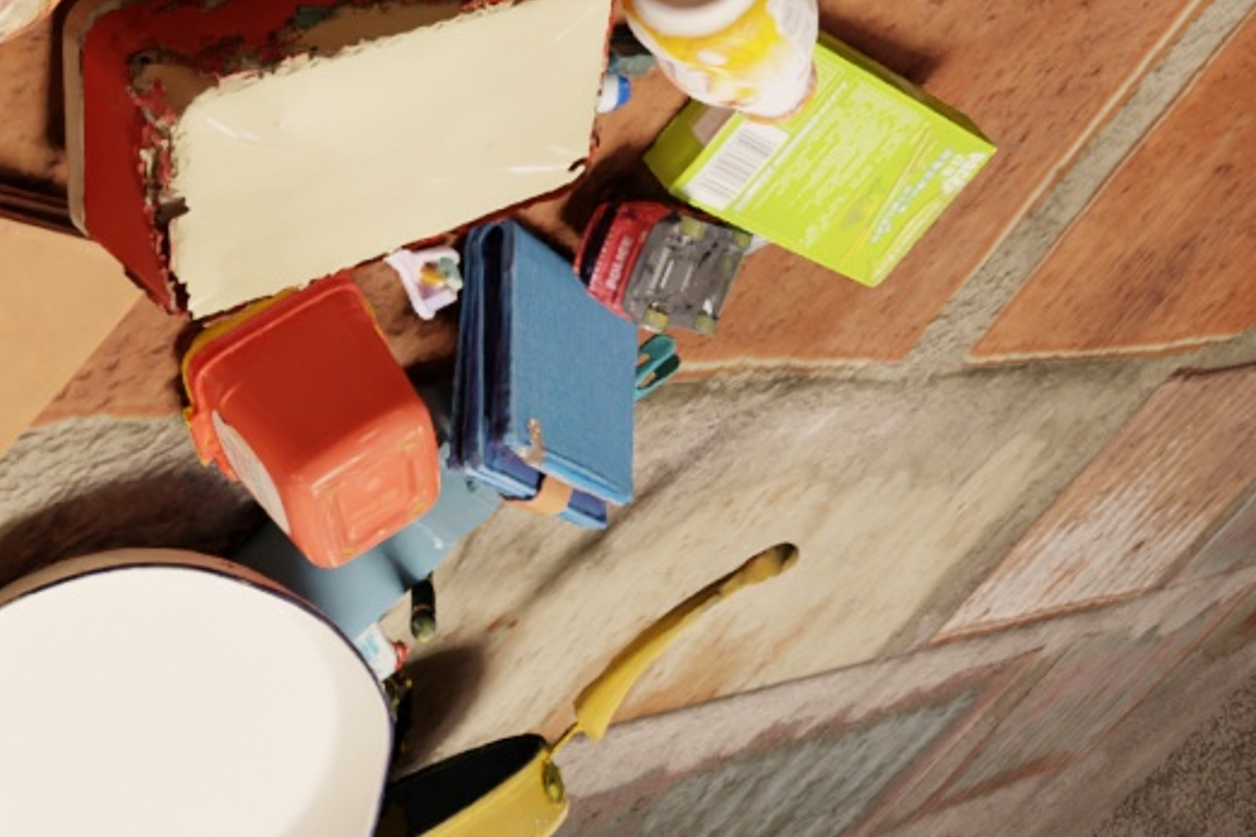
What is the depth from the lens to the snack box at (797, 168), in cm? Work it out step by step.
Edges: (686, 103), (916, 244)
Actual size across the view ≈ 11.4 cm
Apparent size = √((916 − 686)² + (244 − 103)²) = 270 px
Focal length ≈ 2210 px
Distance = focal length × actual size / apparent size = 2210 × 11.4 / 270 = 93.3 cm
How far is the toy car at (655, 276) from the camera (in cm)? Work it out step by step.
Edges: (582, 235), (729, 293)
Actual size across the view ≈ 6.6 cm
Apparent size = √((729 − 582)² + (293 − 235)²) = 158 px
Distance = focal length × actual size / apparent size = 2210 × 6.6 / 158 = 92.3 cm
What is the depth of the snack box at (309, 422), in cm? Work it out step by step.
Edges: (237, 310), (372, 550)
Actual size across the view ≈ 10.3 cm
Apparent size = √((372 − 237)² + (550 − 310)²) = 275 px
Distance = focal length × actual size / apparent size = 2210 × 10.3 / 275 = 82.8 cm
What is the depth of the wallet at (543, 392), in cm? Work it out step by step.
Edges: (519, 221), (506, 499)
Actual size across the view ≈ 11.4 cm
Apparent size = √((519 − 506)² + (499 − 221)²) = 278 px
Distance = focal length × actual size / apparent size = 2210 × 11.4 / 278 = 90.6 cm
